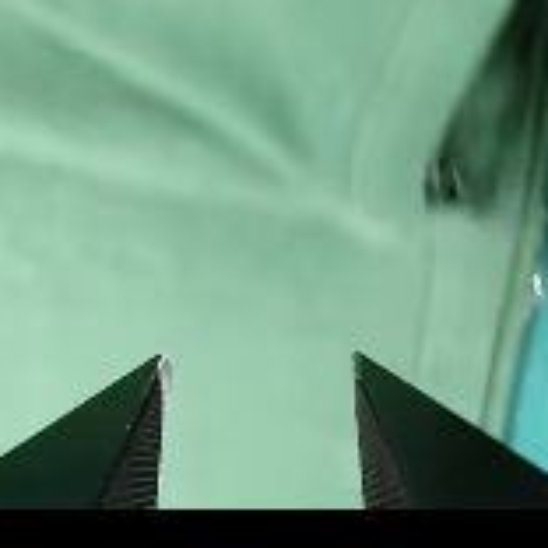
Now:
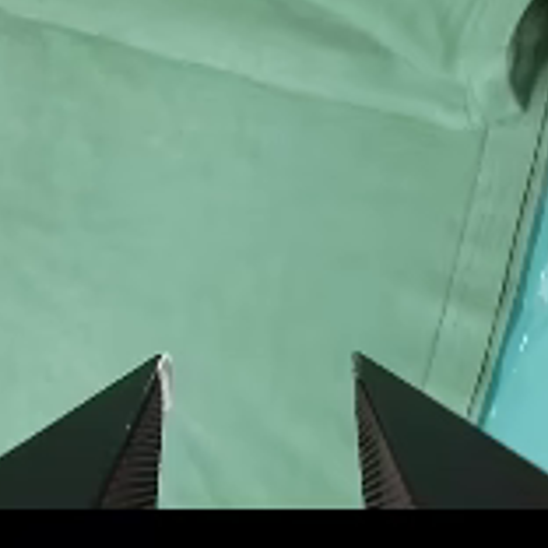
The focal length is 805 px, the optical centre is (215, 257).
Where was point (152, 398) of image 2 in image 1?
on the gripper
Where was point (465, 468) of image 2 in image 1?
on the gripper
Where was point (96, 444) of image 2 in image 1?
on the gripper
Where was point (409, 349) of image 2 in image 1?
hidden
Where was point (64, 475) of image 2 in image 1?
on the gripper
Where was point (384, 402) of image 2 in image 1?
on the gripper
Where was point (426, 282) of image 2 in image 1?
hidden
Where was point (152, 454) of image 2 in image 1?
on the gripper
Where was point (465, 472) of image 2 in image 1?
on the gripper
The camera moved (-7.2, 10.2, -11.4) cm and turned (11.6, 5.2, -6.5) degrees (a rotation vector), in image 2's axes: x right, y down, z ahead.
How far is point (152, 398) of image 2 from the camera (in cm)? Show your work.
Same point in image 1: it moves with the camera, so can't triangulate
Depth by eye ~ 15.1 cm
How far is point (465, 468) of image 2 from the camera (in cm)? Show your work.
Same point in image 1: it moves with the camera, so can't triangulate
Depth by eye ~ 11.2 cm
